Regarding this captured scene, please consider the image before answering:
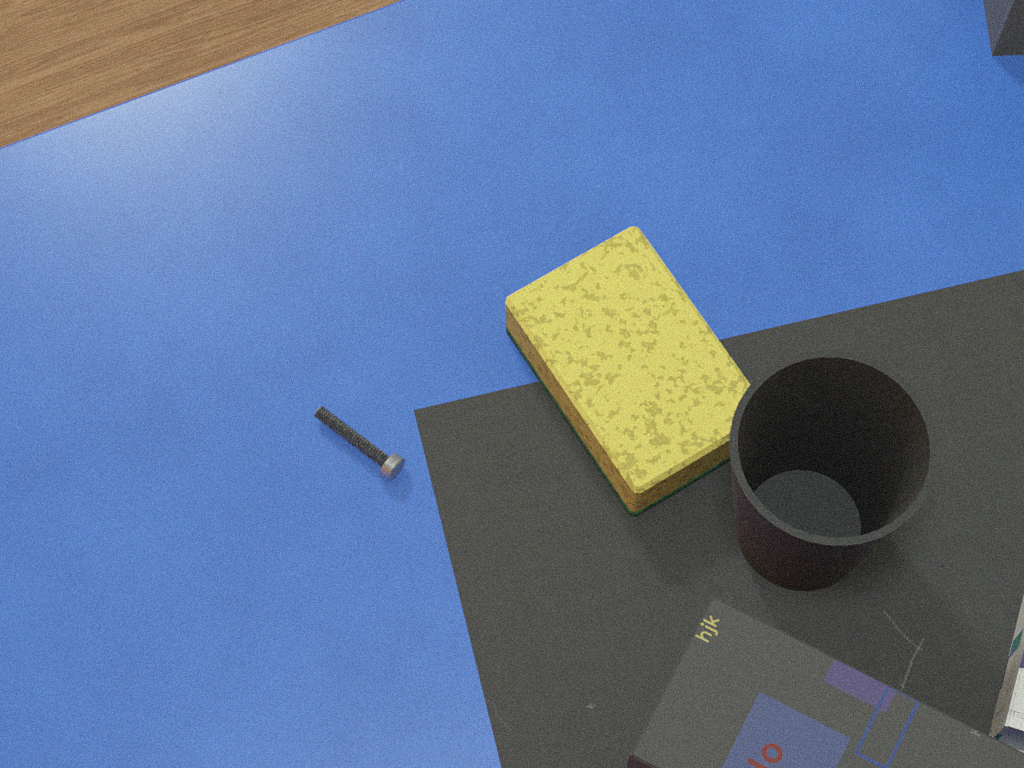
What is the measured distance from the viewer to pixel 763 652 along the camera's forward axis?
66.8cm

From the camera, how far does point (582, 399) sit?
0.866 metres

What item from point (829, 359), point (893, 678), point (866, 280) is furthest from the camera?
point (866, 280)

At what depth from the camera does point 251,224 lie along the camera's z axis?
3.061 feet

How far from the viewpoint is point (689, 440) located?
859 millimetres

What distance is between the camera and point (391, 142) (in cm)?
94.7

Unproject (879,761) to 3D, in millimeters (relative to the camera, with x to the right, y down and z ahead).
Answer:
(112, 115, 656)

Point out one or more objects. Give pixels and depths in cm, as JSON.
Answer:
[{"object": "bolt", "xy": [362, 444], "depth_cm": 88.7}]

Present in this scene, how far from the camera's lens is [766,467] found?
2.860 ft

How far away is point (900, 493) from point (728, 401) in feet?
0.272

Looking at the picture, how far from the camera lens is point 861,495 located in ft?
2.857

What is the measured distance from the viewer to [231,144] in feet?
3.108

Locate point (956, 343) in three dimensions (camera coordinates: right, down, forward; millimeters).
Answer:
(187, -17, 910)

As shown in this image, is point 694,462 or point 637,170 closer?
point 694,462

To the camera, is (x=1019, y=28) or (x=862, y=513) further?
(x=1019, y=28)

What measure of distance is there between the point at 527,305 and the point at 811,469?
13.4cm

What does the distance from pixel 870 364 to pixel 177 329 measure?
298mm

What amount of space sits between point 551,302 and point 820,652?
255 millimetres
